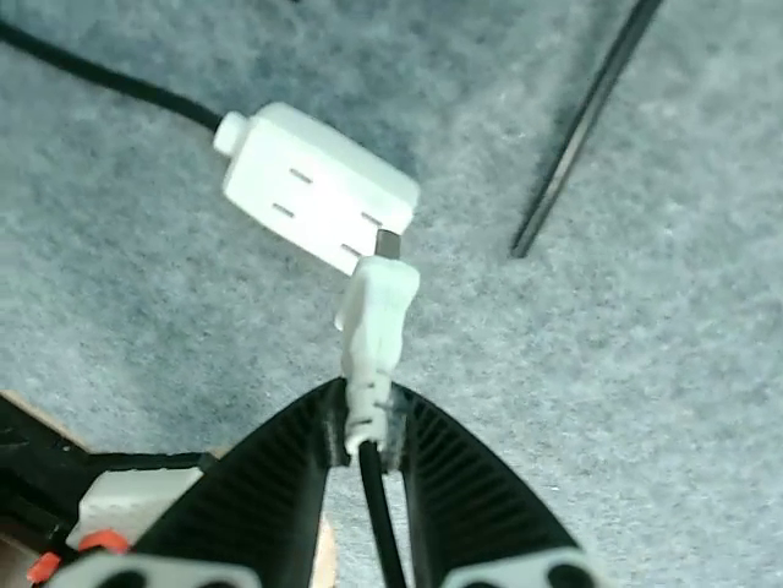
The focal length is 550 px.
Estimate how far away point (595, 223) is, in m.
0.162
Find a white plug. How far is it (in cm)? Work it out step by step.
Pixel: (308, 183)
Opposite edges: (217, 128), (386, 230)
Size in the image = sqrt((386 - 217)^2 + (230 - 128)^2) = 197 px
True size: about 5.3 cm
Distance from the camera = focal length * true size / size in the image = 550 * 5.3 / 197 = 14.8 cm
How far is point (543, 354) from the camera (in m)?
0.190
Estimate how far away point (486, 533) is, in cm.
8.5
